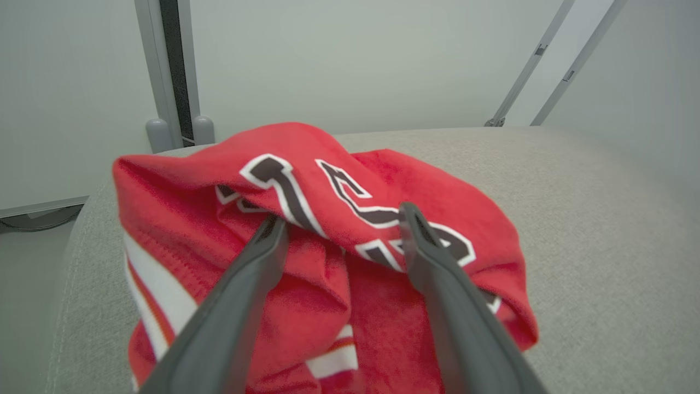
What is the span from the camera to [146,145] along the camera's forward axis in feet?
1.729

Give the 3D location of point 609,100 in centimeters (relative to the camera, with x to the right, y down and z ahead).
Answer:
(76.7, -27.3, 74.8)

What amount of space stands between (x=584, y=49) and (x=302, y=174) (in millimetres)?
1104

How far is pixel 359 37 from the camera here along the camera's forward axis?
581 mm

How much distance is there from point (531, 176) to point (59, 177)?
32.31 inches

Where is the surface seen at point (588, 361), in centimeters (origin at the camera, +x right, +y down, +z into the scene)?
(18.0, 12.7, 18.9)

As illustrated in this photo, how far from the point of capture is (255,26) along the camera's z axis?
0.478 metres

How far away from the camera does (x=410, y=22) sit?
611mm

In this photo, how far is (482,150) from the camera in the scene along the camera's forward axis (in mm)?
430

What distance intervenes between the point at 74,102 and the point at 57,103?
24mm

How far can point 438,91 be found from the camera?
815 millimetres

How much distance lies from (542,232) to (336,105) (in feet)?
1.756

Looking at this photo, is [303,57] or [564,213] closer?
[564,213]

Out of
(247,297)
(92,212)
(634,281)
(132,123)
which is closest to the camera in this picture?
(247,297)

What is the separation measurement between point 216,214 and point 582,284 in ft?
1.039

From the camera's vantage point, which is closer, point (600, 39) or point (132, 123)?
point (132, 123)

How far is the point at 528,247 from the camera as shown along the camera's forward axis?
0.872ft

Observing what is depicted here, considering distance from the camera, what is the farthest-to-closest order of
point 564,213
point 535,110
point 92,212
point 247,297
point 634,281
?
point 535,110 > point 564,213 > point 634,281 > point 92,212 > point 247,297

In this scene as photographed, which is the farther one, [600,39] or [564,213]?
[600,39]

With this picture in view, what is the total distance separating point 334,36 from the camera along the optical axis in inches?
21.92

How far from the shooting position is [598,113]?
30.81 inches

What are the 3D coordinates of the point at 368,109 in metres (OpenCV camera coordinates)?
(0.056, -0.233, 0.738)
